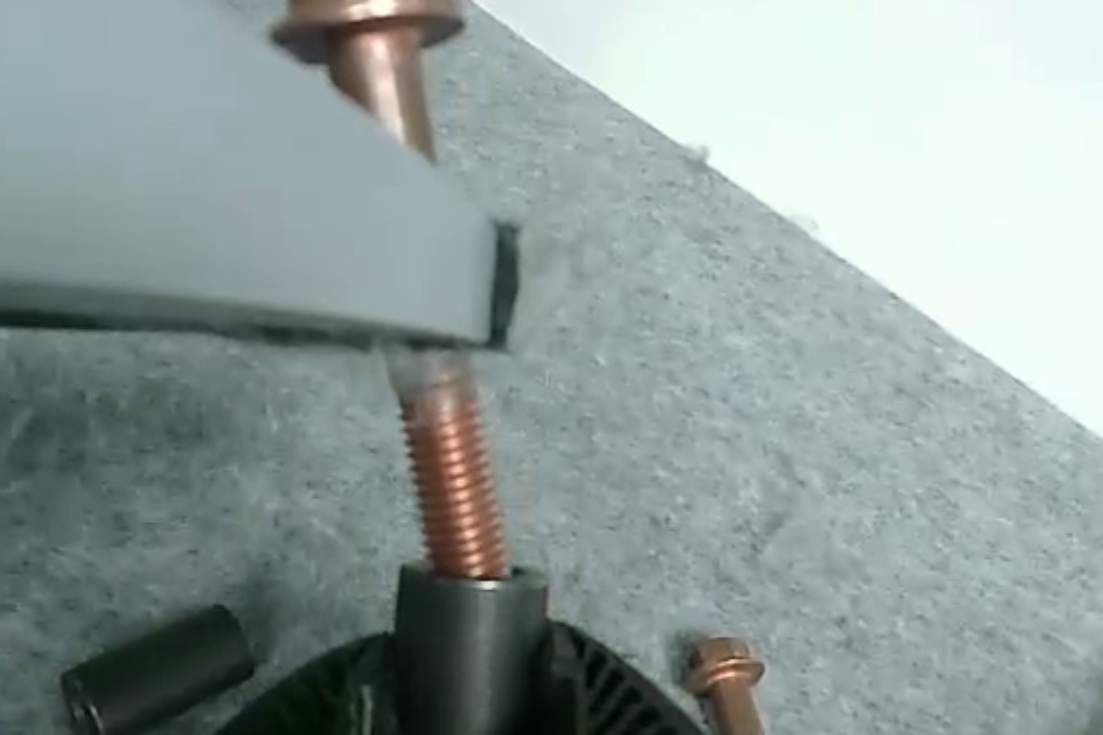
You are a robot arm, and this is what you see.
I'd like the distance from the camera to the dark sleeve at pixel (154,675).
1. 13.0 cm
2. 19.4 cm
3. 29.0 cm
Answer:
2
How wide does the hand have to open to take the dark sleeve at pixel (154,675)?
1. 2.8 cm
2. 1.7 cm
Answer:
2
